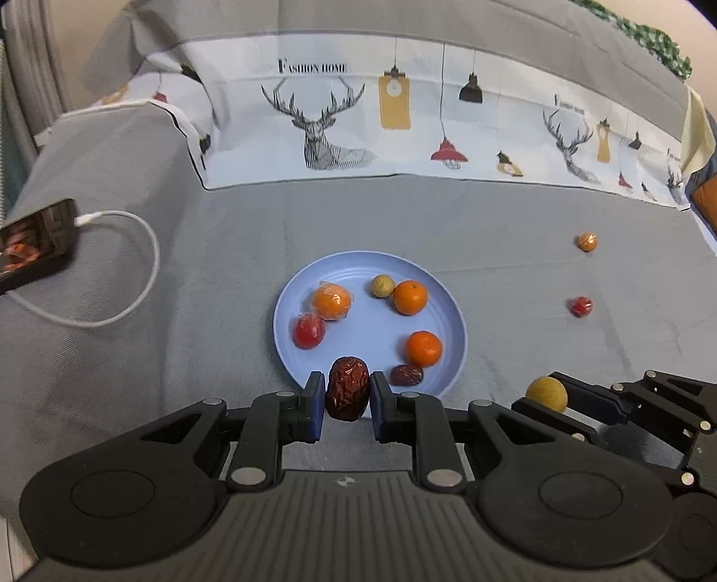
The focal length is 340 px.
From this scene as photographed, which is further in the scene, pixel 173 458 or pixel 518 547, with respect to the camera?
pixel 173 458

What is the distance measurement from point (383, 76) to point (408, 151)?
0.16m

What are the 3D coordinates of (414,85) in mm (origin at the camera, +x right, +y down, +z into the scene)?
(127, -416, 547)

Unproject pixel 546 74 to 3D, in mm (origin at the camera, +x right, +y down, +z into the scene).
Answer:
(456, -518, 536)

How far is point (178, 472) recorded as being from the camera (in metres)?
0.06

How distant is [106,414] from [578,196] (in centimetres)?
86.3

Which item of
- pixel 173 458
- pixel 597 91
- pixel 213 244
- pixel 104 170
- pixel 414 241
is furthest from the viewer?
pixel 597 91

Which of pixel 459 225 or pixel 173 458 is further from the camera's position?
pixel 459 225

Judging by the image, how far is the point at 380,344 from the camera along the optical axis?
347 mm

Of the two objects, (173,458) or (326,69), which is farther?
(326,69)

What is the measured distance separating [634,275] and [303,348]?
616 millimetres

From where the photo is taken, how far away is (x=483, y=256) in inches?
17.71

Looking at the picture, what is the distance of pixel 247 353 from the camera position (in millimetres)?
329

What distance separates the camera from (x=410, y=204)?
19.80 inches

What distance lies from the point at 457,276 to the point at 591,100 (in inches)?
27.71

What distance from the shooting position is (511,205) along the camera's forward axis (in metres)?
0.54

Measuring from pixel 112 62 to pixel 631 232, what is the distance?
1.18 m

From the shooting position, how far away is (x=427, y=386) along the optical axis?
0.32m

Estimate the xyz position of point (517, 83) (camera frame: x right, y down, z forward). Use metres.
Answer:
(0.371, -0.472, 0.553)

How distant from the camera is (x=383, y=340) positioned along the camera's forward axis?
0.35 metres

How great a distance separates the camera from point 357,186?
1.703 ft

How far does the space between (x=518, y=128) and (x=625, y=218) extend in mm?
342

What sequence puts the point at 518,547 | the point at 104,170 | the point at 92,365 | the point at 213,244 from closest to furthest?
the point at 518,547 → the point at 92,365 → the point at 104,170 → the point at 213,244
